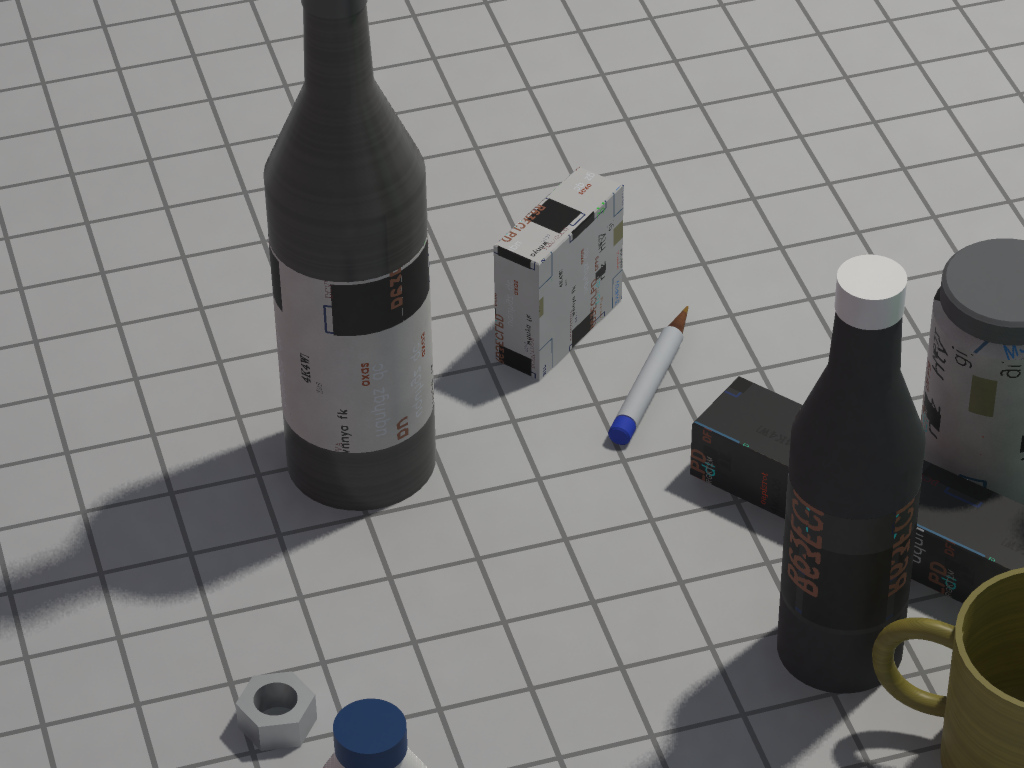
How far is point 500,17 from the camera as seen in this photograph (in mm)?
1879

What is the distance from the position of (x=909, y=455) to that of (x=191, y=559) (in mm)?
373

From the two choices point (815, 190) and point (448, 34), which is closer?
point (815, 190)

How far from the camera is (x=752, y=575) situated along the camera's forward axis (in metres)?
1.534

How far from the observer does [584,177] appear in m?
1.638

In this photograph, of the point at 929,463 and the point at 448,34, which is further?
the point at 448,34

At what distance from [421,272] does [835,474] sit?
0.235m

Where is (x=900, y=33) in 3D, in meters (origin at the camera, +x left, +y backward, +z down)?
(-0.230, -1.863, -0.208)

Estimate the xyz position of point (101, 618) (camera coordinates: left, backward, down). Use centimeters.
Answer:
(19.8, -151.7, 11.3)

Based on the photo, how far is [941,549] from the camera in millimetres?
1504

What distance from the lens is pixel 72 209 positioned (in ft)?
5.738

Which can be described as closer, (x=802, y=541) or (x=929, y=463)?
(x=802, y=541)

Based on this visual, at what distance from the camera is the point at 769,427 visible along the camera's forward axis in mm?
1558

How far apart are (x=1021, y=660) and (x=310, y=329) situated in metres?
0.368

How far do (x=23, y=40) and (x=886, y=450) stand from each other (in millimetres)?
707

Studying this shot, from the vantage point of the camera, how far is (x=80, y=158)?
5.849 ft

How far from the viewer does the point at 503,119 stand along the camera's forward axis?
1.805 m
